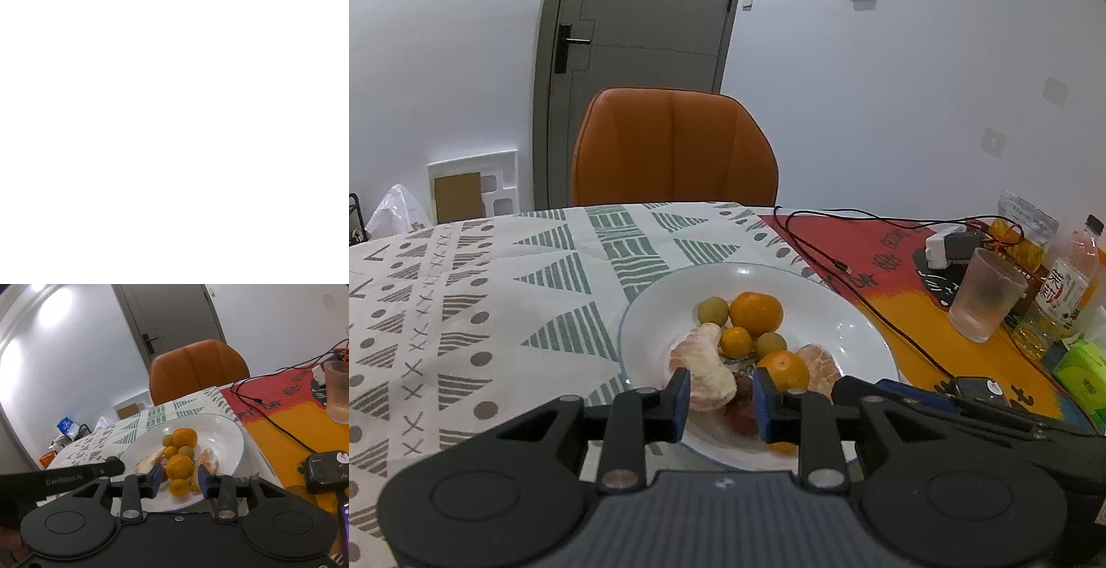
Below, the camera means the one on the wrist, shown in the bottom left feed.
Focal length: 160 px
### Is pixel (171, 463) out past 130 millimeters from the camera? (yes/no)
Yes.

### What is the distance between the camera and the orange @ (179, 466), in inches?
I'd say 8.5 inches.

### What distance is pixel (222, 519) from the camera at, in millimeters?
Somewhere near 53 millimeters.

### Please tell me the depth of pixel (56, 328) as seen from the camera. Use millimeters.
It's about 1226 millimeters away.

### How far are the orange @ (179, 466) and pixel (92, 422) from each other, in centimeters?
That's roughly 196.0 centimeters.

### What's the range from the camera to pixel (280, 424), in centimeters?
25.9 centimeters, roughly.

